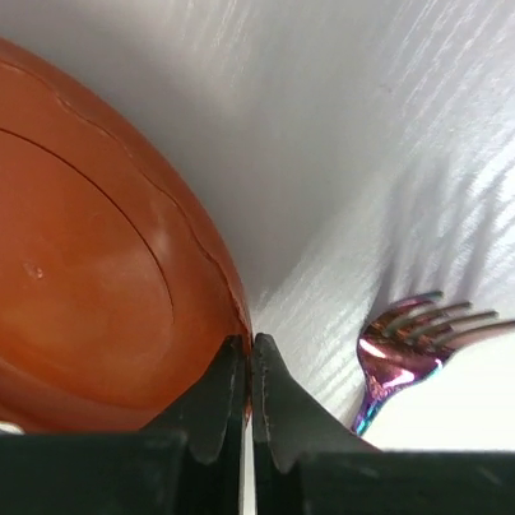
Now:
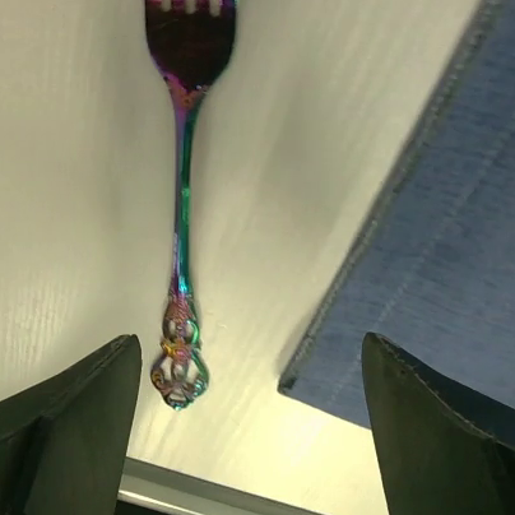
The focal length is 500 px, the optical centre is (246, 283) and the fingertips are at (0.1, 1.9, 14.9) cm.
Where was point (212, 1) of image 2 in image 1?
[432, 342]
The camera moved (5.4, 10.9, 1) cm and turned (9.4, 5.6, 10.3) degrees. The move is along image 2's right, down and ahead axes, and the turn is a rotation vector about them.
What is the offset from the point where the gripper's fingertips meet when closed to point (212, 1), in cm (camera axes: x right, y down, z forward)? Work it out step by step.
Same point in image 1: (432, 342)
Lens distortion: small
Corrected for the turn = (432, 342) rotated by (-9.4, -5.6, -10.3) degrees = (397, 394)
Disparity in y = 394 - 1 = 393 px
Pixels from centre = 394 - 283 = 111 px
Depth = (focal length * move down - pixels from centre * move ahead) / disparity = (500 * 10.9 - 111 * 1) / 393 = (5450 - 111) / 393 = 5339 / 393 = 13.6 cm
Right of the camera = (x - centre x) * depth / focal length = (212 - 246) * 13.6 / 500 = -0.9 cm
Down from the camera = (y - centre y) * depth / focal length = (1 - 283) * 13.6 / 500 = -7.7 cm
From the fingertips = (right, down, depth) - fingertips = (-0.9, -7.7, 13.6) - (0.1, 1.9, 14.9) = (-1.0, -9.6, -1.3) cm
Between the fingers? no
